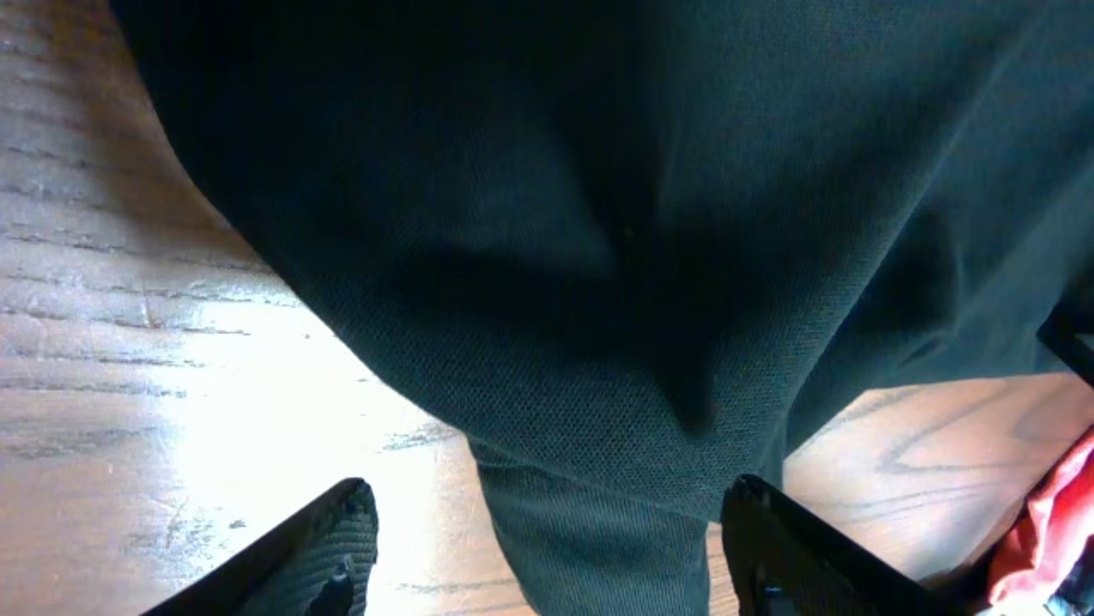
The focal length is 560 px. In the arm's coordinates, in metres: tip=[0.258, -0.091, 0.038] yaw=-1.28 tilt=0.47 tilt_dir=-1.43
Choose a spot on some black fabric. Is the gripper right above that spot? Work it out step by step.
Black fabric: at (652, 221)
Going straight down, the gripper lands at: (519, 462)
Gap right in the picture ≈ 0.039 m
Gap up in the picture ≈ 0.034 m
Picture right, in the arm's axes = (cos(yaw), sin(yaw)) = (cos(-1.28), sin(-1.28)) = (0.287, -0.958)
Picture up, in the arm's axes = (-sin(yaw), cos(yaw)) = (0.958, 0.287)
Move = gap right × picture right + gap up × picture up = 0.039 × (0.287, -0.958) + 0.034 × (0.958, 0.287) = (0.044, -0.028) m
Goal = tip + move = (0.258, -0.091) + (0.044, -0.028) = (0.302, -0.119) m
Length of the move = √(0.044² + (-0.028)²) = 0.052 m
Lined up (within 0.02 m)? 0.052 ≥ 0.02, so no
